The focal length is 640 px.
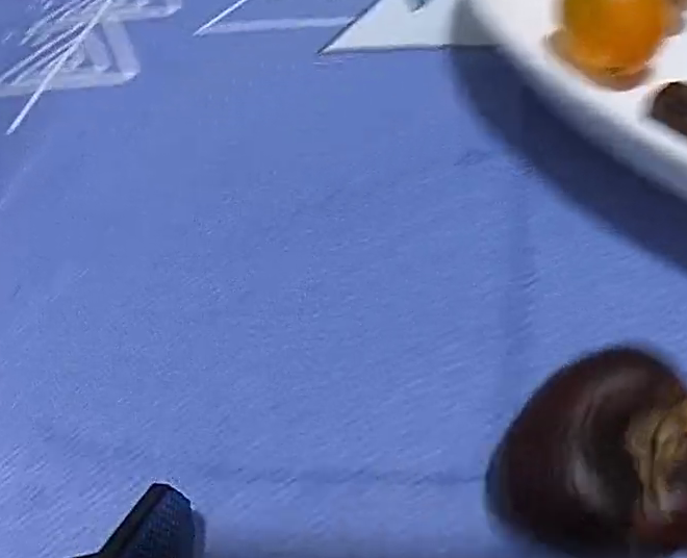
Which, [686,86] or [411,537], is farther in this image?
[686,86]

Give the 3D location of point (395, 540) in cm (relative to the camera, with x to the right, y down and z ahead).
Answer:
(0.9, 5.2, 11.9)

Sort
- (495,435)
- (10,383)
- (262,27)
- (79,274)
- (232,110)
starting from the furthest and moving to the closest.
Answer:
(262,27)
(232,110)
(79,274)
(10,383)
(495,435)

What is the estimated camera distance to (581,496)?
0.321 feet

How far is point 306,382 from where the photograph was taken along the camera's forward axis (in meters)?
0.14

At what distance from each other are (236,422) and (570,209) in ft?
0.34

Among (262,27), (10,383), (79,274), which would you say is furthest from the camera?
(262,27)

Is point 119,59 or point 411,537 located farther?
point 119,59

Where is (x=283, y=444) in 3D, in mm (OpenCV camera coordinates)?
(-14, 36, 136)

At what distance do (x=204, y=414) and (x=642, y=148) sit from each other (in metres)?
0.12

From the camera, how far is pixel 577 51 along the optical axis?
18.2cm

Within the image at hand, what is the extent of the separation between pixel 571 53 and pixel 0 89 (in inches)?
9.50

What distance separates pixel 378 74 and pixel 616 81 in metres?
0.08

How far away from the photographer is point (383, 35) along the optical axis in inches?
9.22

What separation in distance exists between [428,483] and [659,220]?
99 mm

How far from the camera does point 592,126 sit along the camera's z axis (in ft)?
0.49

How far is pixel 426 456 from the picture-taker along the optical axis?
13.0cm

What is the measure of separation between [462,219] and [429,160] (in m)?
0.03

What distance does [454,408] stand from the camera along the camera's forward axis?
0.14m

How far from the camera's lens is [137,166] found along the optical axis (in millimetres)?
203

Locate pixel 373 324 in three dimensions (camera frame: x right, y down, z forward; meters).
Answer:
(0.007, 0.011, 0.152)

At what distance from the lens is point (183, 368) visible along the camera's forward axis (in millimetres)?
152

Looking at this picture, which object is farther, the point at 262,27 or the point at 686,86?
the point at 262,27
